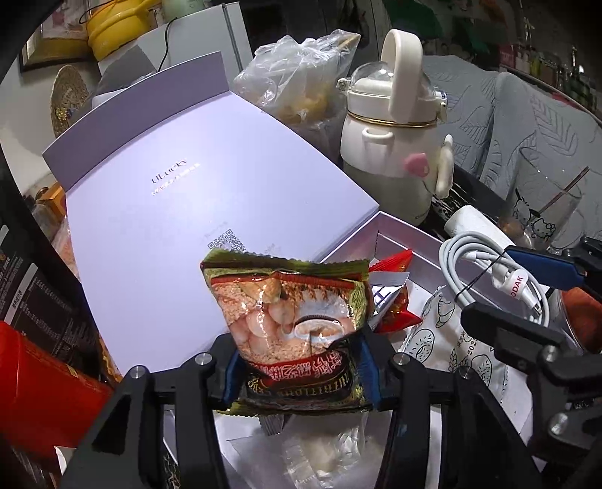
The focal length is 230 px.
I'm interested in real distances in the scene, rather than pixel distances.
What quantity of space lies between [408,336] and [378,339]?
0.06 metres

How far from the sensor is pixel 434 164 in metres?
0.15

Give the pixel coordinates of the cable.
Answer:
(486, 278)

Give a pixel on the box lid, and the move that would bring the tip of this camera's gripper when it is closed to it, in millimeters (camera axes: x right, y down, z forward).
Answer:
(181, 195), offset (-88, -79, 21)

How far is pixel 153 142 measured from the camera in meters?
0.17

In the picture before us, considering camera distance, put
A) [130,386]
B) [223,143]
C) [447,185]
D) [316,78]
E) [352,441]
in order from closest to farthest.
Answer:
[130,386], [352,441], [447,185], [223,143], [316,78]

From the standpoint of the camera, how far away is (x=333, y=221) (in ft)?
0.53

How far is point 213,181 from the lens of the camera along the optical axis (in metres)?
0.16

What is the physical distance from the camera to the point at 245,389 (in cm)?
7.6

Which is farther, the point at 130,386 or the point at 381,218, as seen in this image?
the point at 381,218

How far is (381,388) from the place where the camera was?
64 mm

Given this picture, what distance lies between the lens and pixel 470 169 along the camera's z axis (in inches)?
17.42

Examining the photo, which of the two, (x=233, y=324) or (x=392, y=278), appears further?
(x=392, y=278)

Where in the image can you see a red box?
[41, 387]

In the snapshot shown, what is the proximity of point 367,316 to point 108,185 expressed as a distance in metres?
0.22

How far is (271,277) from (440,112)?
0.618 feet

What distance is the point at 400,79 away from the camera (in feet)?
0.36

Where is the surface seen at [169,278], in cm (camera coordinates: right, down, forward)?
(-8.3, 1.5, 12.9)

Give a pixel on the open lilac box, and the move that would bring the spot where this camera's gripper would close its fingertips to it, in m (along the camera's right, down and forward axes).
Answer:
(391,229), offset (0.072, -0.055, 0.040)

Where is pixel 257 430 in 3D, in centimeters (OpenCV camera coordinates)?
(-3.0, 12.4, 12.6)

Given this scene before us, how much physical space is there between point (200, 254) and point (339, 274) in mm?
92
